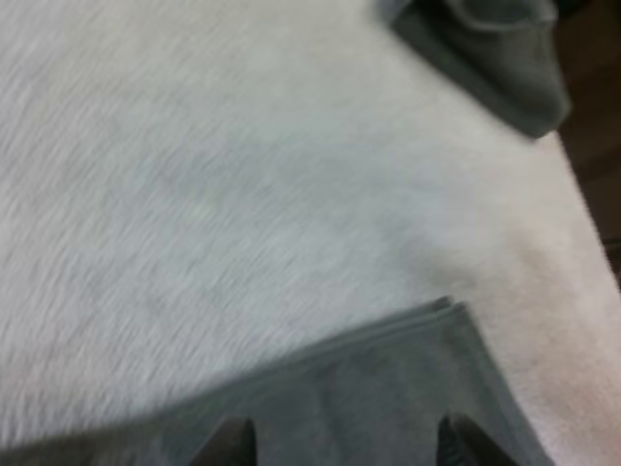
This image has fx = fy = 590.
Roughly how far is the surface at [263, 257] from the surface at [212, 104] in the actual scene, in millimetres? Approximately 60 millimetres.
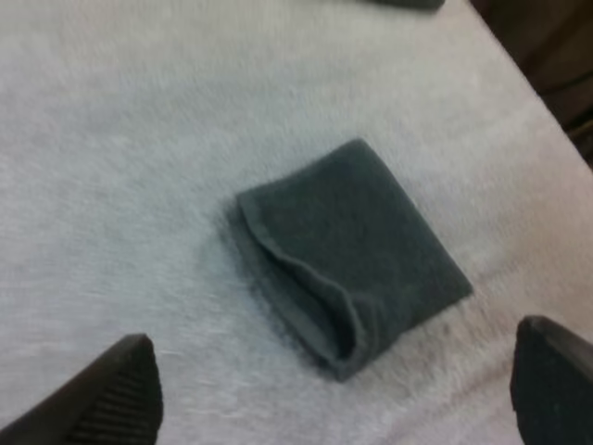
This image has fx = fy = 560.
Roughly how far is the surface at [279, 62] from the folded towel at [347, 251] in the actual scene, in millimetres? Approximately 152 millimetres.
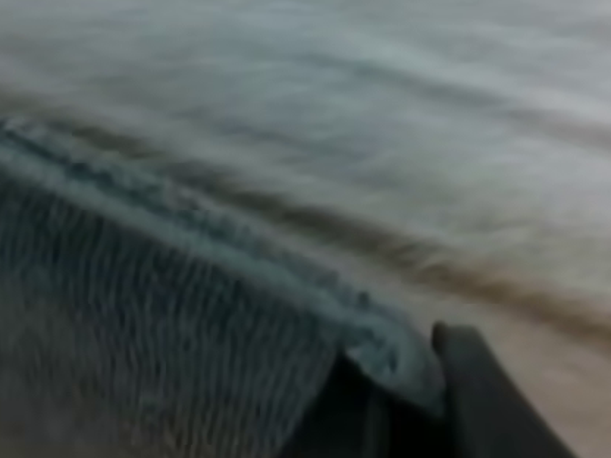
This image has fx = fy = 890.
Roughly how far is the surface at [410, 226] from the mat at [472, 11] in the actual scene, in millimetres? Approximately 96 millimetres.
